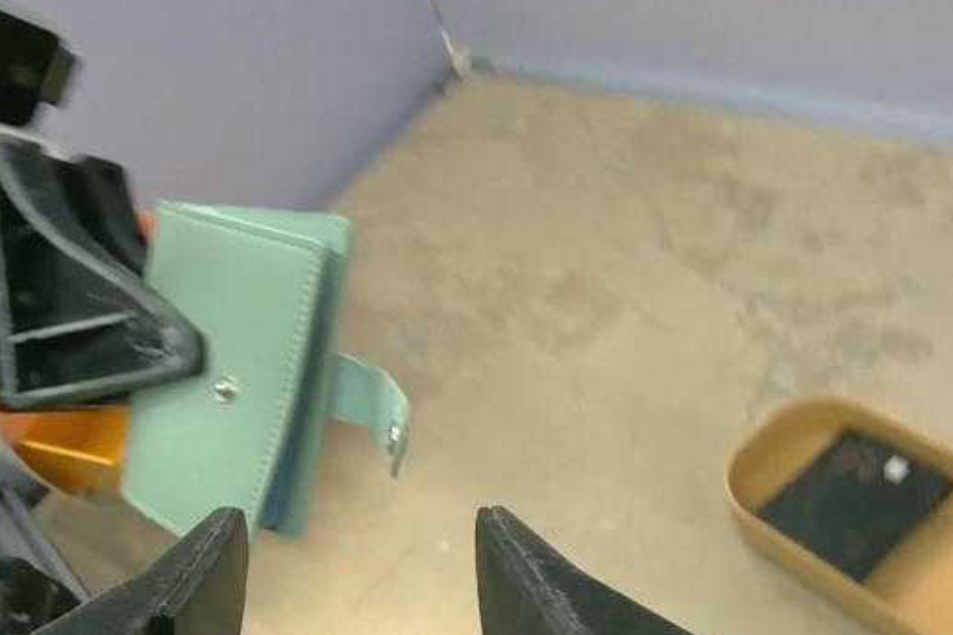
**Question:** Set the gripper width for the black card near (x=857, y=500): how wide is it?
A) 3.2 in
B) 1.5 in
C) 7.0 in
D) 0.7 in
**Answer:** A

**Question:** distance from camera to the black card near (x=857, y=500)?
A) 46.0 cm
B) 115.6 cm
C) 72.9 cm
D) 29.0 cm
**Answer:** A

